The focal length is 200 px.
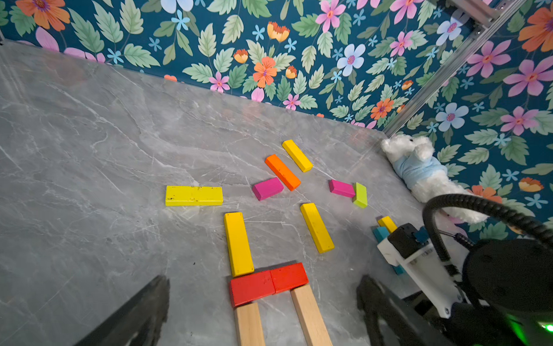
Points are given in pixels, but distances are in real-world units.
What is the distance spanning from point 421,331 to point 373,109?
79.1 cm

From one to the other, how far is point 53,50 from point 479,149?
1.14m

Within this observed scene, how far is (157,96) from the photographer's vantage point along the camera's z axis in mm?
449

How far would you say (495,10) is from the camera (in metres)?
0.54

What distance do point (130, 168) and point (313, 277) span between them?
0.35 m

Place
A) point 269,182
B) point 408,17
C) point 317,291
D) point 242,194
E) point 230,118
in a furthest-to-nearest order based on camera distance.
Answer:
point 408,17 → point 230,118 → point 269,182 → point 242,194 → point 317,291

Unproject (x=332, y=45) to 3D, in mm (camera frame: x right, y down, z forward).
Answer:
(156, -335, 555)

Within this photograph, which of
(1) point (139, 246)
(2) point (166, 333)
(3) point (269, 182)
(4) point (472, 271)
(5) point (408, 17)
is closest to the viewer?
(4) point (472, 271)

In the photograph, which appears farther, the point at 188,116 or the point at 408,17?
the point at 408,17

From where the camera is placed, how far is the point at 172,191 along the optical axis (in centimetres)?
30.8

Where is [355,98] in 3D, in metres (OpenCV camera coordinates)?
(0.273, -0.243, 0.696)

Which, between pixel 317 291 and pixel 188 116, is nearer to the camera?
pixel 317 291

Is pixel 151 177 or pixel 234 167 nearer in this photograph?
pixel 151 177

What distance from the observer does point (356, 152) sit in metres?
0.65

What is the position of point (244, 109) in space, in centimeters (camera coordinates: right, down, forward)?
(-9.2, -16.7, 55.0)

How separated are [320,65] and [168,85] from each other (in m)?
0.43

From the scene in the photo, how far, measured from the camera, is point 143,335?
7.5 centimetres

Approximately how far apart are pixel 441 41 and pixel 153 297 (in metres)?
0.87

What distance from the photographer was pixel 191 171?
35.9 centimetres

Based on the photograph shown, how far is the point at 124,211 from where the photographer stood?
10.82 inches

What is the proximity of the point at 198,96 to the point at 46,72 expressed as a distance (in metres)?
0.28

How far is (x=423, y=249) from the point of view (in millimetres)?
241

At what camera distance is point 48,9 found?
38.4 cm
